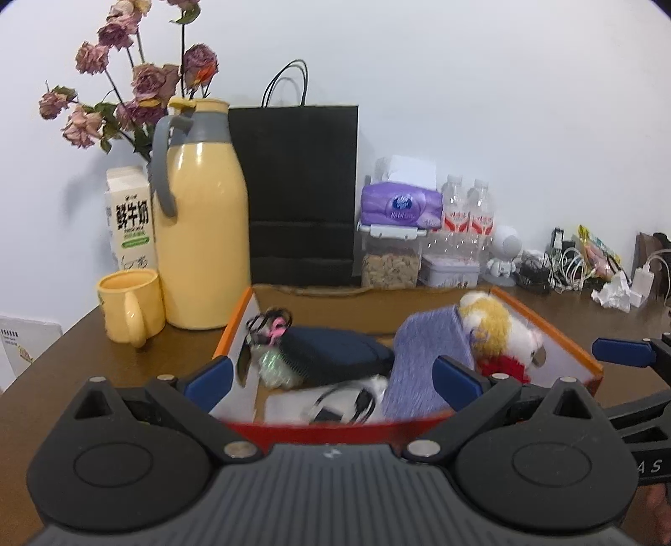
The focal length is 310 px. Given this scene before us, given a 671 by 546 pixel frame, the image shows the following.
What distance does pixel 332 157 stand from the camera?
0.483 meters

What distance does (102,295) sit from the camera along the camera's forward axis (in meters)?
0.324

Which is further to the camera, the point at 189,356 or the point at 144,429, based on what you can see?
the point at 189,356

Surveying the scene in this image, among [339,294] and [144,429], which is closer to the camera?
[144,429]

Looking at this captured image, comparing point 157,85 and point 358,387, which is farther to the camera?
point 157,85

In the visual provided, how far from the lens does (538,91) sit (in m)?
0.552

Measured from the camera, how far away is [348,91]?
0.546 metres

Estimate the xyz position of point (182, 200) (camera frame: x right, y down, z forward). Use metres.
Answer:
(-0.186, -0.098, 0.344)

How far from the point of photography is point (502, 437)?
0.057m

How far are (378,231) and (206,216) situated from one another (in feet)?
0.882

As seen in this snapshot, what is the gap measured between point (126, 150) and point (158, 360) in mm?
504

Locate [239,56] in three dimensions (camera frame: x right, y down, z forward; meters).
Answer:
(-0.192, -0.458, 0.501)

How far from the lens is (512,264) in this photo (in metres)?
0.649

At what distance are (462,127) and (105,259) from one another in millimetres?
874

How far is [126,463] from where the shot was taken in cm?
4.6

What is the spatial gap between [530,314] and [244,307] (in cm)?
32.3

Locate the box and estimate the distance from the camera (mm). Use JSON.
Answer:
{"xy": [585, 361], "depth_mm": 214}

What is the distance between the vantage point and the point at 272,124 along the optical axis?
1.539 ft
